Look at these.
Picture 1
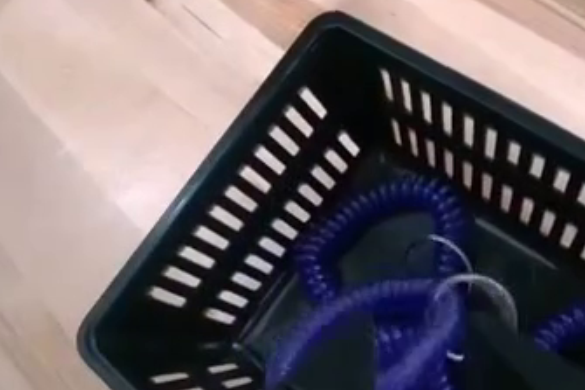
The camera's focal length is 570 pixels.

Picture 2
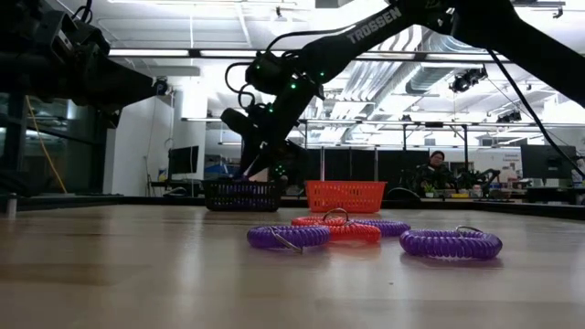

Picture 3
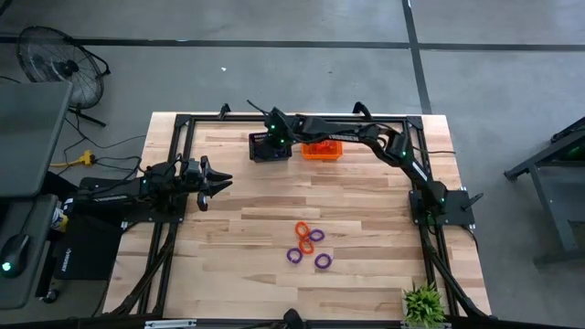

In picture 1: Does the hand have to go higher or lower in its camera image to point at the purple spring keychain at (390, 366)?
down
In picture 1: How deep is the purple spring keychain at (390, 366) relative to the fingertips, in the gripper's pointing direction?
about 2.8 centimetres
